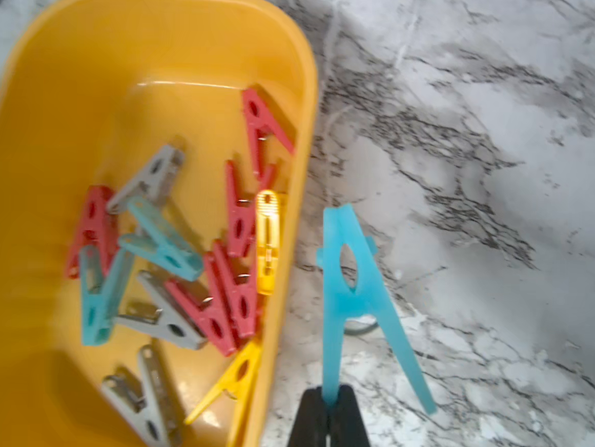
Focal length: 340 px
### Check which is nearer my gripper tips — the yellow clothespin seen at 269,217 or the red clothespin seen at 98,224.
The yellow clothespin is the nearer one.

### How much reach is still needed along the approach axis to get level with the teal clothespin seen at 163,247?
10.8 cm.

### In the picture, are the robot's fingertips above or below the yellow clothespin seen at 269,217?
The robot's fingertips appear below the yellow clothespin seen at 269,217 in the picture.

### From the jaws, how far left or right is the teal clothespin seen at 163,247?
About 9.7 cm to the left.

